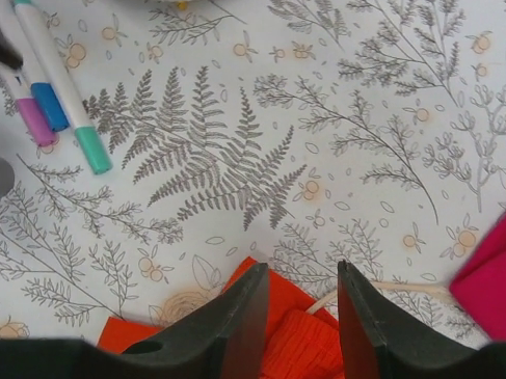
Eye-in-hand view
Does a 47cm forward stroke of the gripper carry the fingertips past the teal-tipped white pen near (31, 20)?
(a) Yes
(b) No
(a) Yes

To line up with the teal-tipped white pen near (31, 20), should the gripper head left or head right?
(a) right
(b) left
(b) left

